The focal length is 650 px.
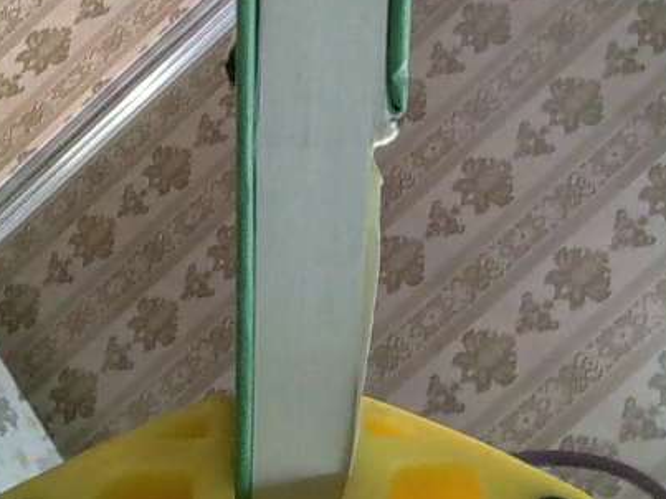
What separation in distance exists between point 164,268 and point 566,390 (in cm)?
47.7

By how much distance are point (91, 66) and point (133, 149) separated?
12.0cm

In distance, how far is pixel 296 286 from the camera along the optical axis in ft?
0.222

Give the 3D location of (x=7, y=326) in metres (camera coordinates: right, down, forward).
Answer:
(-0.428, 0.102, 0.820)

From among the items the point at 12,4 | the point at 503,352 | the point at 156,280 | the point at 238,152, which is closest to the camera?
the point at 238,152

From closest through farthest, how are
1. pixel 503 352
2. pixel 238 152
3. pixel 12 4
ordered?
pixel 238 152 < pixel 12 4 < pixel 503 352

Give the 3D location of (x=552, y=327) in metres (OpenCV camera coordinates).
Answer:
(0.234, 0.083, 0.723)

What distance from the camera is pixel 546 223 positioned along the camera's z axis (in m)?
0.738

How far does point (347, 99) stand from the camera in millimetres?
64

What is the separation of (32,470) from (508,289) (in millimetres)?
541

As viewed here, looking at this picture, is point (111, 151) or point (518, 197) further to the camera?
point (111, 151)

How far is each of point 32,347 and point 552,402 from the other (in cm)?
62.5

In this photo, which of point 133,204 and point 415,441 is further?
point 133,204

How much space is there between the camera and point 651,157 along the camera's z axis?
0.731 meters

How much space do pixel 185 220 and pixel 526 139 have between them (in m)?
0.419

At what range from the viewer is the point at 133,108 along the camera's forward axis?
824 millimetres

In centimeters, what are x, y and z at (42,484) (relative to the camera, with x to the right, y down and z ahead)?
(-3.1, 2.5, 6.7)

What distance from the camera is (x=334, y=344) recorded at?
0.229 feet

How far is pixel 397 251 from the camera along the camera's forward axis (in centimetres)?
75.7

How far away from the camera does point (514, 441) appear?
714mm

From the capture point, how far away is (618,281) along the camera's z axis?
71.9 cm

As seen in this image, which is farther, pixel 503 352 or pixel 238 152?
pixel 503 352

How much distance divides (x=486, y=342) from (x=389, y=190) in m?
0.201
